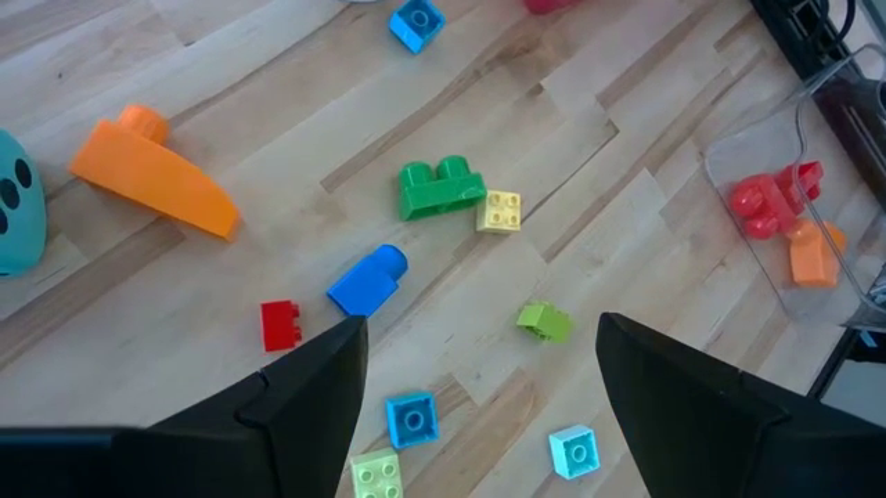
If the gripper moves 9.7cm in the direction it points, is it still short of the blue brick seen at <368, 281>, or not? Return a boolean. true
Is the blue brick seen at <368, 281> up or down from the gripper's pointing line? Shift down.
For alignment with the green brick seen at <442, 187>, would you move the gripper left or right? Pretty sure it's left.
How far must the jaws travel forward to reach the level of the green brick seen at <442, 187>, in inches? Close to 9.5in.
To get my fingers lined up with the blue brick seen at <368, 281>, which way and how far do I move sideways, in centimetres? Best guess: 6.5cm to the left.
